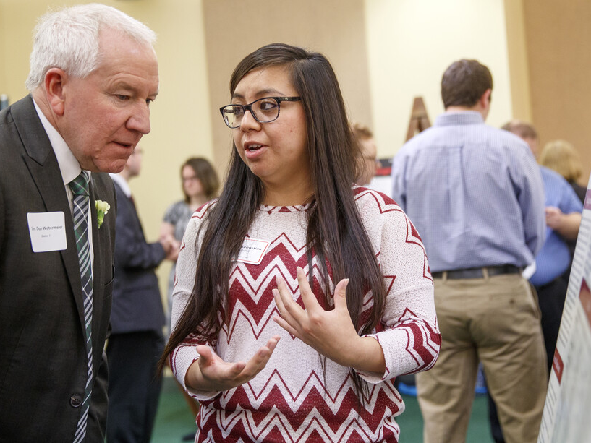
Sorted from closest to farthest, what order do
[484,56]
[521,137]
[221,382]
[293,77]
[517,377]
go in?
[221,382] < [293,77] < [517,377] < [521,137] < [484,56]

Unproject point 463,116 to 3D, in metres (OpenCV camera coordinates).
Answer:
(0.75, -0.47, 3.05)

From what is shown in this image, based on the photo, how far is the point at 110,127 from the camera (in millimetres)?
1393

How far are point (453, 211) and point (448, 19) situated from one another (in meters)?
3.23

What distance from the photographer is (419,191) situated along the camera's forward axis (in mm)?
3077

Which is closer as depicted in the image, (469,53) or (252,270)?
(252,270)

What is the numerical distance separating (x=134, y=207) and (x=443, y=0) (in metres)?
3.50

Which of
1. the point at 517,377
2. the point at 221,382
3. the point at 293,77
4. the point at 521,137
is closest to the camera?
the point at 221,382

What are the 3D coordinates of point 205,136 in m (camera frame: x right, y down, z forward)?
(-0.84, -0.79, 6.29)

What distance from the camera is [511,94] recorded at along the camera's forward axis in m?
5.61

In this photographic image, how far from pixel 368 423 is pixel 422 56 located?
489cm

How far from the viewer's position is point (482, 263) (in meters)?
2.91

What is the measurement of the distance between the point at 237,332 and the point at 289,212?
281 mm

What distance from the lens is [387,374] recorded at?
1267mm

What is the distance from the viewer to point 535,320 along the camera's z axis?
9.64 ft

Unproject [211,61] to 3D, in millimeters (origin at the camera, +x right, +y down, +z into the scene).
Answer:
(-764, -1455, 6175)

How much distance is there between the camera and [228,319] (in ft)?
4.65

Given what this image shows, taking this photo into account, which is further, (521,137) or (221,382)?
(521,137)

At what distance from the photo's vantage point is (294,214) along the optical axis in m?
1.47

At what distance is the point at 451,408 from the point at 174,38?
448 cm

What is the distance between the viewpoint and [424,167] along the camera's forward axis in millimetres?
3054

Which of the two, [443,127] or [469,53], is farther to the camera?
[469,53]

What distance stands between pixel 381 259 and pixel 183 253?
0.46 m
